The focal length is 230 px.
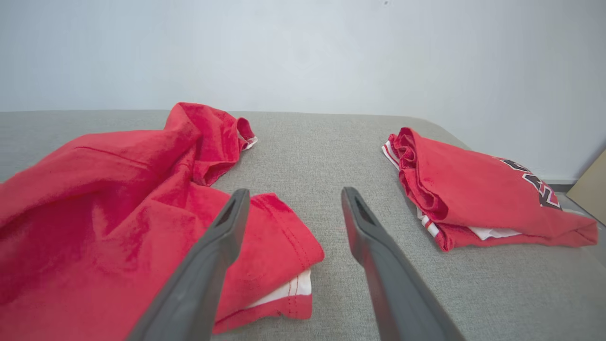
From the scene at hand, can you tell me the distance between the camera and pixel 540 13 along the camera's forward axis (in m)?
0.492

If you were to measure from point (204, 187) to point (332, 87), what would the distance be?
0.470m

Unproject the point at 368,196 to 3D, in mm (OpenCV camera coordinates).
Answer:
(71, 9, 254)

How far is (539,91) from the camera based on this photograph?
0.602 m

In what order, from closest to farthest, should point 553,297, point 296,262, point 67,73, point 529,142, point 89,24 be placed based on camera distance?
1. point 296,262
2. point 553,297
3. point 89,24
4. point 67,73
5. point 529,142

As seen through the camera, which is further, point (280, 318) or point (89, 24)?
point (89, 24)

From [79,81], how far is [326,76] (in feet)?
1.977

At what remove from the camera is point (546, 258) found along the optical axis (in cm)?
21.2

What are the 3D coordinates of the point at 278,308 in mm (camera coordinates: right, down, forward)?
(-17, 80, 153)

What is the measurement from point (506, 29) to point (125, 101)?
94.3cm

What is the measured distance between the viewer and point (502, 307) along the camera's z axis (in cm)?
17.6

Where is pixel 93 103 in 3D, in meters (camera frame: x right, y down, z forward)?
(-0.531, -0.214, 0.567)

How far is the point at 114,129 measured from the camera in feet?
1.093

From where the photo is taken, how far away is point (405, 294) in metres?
0.063

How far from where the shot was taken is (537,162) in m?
0.749

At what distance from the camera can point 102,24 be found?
0.475m

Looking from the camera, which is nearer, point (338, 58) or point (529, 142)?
point (338, 58)

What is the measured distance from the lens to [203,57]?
1.731 feet

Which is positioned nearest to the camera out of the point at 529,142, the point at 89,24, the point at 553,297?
the point at 553,297

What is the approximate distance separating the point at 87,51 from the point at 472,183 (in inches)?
30.86

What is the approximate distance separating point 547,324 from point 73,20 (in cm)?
88.4

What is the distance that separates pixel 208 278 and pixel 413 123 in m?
0.508

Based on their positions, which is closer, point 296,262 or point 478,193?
point 296,262
